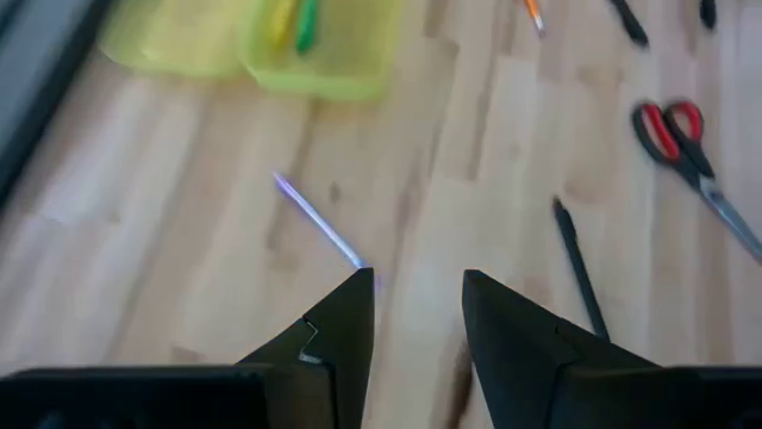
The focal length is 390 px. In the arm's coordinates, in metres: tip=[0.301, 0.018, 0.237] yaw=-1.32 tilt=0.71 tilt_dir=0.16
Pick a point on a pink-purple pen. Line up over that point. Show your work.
Pink-purple pen: pixel (319, 221)
Where the gripper would land: (378, 337)
Gap right in the image: about -0.053 m
Gap up in the image: about 0.100 m
Image right, in the arm's axes = (cos(yaw), sin(yaw)) = (cos(-1.32), sin(-1.32)) = (0.248, -0.969)
Image up, in the arm's axes = (-sin(yaw), cos(yaw)) = (0.969, 0.248)
Move = gap right * image right + gap up * image up = -0.053 * (0.248, -0.969) + 0.100 * (0.969, 0.248) = (0.084, 0.076) m
New position = tip + move = (0.301, 0.018) + (0.084, 0.076) = (0.385, 0.094) m
Length of the move = sqrt(0.084^2 + 0.076^2) = 0.113 m
Lined up before moving (within 0.02 m)? 0.113 >= 0.02, so no
